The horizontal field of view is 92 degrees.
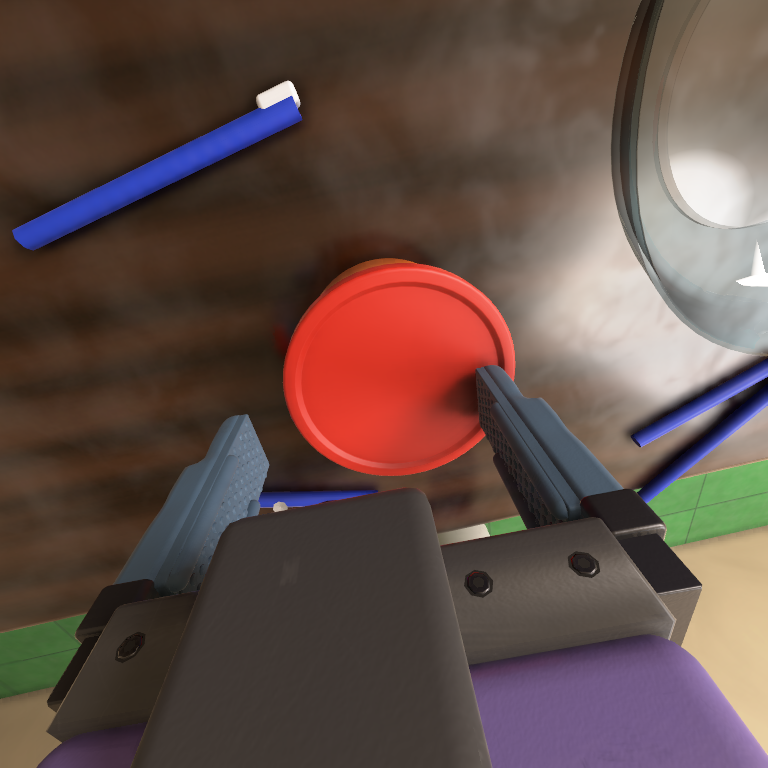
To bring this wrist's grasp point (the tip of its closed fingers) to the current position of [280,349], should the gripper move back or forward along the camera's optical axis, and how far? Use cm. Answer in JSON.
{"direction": "forward", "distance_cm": 4.3}

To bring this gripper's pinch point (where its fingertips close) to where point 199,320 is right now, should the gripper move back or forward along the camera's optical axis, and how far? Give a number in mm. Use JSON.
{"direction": "forward", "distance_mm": 31}

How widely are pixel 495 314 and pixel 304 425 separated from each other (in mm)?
89

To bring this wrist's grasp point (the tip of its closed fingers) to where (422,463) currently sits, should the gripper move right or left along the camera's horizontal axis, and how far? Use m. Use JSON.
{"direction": "right", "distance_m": 0.025}

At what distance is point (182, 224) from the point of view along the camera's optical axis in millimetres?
167

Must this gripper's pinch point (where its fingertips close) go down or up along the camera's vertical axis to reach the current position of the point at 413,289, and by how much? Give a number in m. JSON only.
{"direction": "up", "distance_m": 0.049}

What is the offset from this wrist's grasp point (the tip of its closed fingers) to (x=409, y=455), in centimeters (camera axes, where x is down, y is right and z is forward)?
(1.9, 1.9, 1.4)

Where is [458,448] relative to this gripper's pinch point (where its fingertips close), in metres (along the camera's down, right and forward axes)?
(0.015, 0.042, 0.013)

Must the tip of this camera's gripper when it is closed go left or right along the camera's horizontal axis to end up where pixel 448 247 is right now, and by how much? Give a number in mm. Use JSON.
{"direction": "right", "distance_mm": 39}

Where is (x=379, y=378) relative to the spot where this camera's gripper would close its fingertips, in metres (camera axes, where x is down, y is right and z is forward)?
(-0.017, 0.005, -0.007)

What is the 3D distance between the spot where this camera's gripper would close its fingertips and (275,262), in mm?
89

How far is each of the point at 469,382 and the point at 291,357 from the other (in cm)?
7.4

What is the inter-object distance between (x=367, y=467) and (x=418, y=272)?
0.294 feet

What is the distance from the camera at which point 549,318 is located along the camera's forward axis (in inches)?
8.20

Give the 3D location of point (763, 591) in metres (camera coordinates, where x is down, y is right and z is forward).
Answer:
(0.775, 1.418, 1.377)

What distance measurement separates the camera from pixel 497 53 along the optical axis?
15.0 cm

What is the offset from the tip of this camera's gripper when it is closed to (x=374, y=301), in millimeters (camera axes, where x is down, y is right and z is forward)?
(-45, 4, -22)

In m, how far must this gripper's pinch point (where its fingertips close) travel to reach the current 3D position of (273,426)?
0.089

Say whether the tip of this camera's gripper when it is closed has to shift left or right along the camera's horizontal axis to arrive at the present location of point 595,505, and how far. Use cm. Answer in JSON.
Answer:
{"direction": "right", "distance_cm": 5.3}

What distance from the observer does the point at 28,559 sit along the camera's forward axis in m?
0.252
